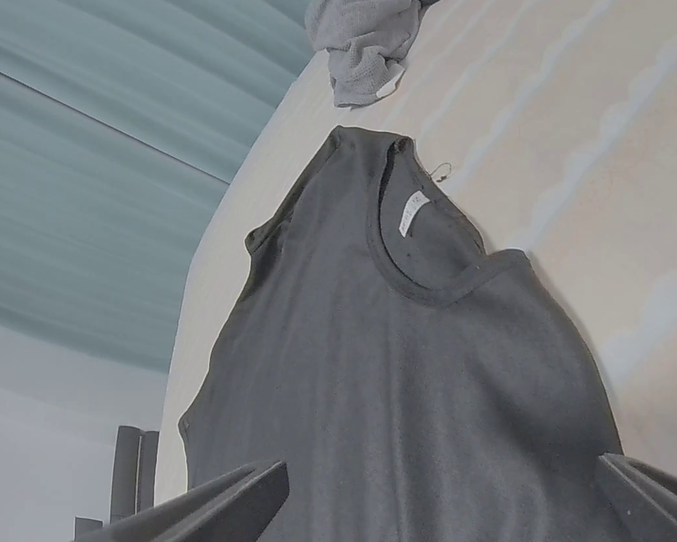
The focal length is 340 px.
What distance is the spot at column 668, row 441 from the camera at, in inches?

2.7 in

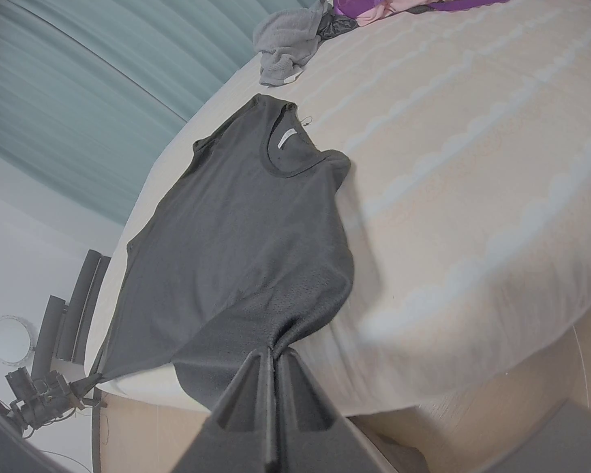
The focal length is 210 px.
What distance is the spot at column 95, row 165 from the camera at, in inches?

56.3 in

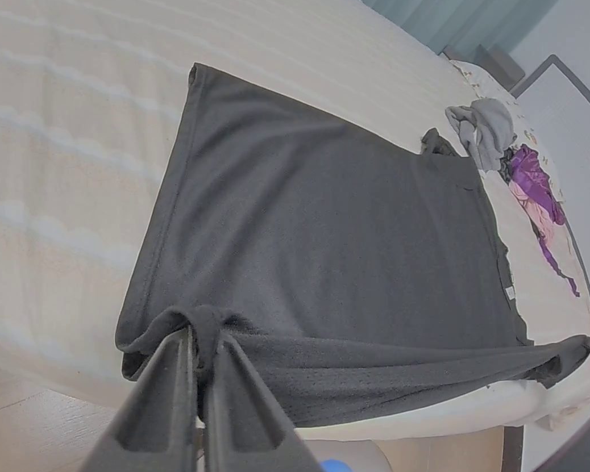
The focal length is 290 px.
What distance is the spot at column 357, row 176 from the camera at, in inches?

14.2 in

